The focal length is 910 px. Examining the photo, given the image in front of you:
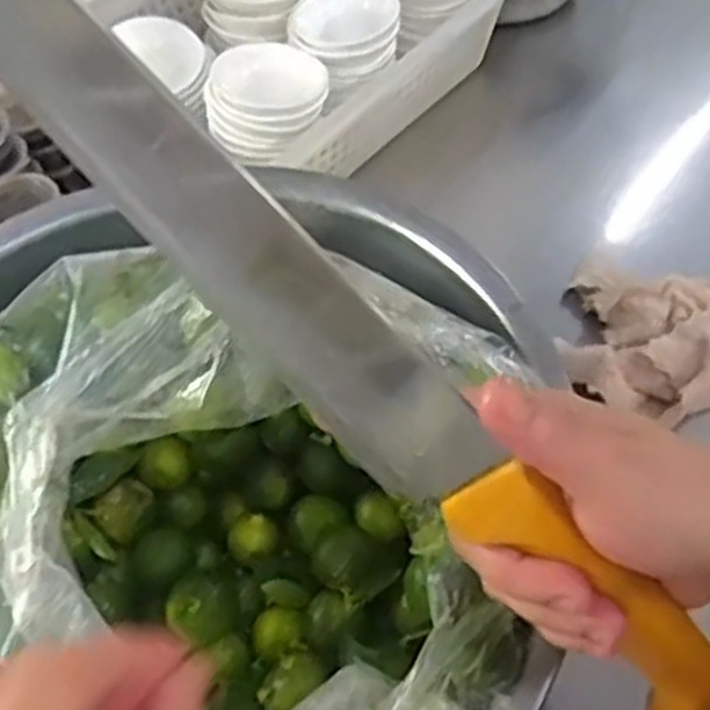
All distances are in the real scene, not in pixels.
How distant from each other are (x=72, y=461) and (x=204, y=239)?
0.494 ft

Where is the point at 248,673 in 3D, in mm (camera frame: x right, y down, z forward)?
(-41, 125, 379)

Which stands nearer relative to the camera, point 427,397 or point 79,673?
point 79,673

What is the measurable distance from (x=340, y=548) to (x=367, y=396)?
11.1 centimetres

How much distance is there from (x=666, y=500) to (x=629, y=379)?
26.8 cm

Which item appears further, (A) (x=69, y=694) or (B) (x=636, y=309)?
(B) (x=636, y=309)

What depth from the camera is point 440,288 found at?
1.556 ft

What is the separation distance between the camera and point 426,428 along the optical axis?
0.272 m

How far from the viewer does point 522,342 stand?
0.427 m

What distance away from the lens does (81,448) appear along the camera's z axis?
0.361 m

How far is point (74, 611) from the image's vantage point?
31.0 cm

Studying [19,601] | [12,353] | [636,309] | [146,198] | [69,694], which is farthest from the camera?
[636,309]

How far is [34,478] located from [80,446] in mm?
30

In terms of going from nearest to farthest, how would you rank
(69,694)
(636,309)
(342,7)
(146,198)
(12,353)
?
1. (69,694)
2. (146,198)
3. (12,353)
4. (636,309)
5. (342,7)

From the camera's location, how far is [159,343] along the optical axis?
0.357 meters

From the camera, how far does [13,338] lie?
0.365 m

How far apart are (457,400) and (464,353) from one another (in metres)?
0.102

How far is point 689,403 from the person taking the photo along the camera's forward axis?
1.635 ft

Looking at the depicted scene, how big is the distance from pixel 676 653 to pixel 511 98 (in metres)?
0.562

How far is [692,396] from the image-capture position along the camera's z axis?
0.498 metres

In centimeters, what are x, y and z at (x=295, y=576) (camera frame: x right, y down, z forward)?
(-2.4, 9.0, 38.9)

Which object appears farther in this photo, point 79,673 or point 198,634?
point 198,634

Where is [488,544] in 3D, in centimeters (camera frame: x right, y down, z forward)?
(4.2, 5.8, 28.7)
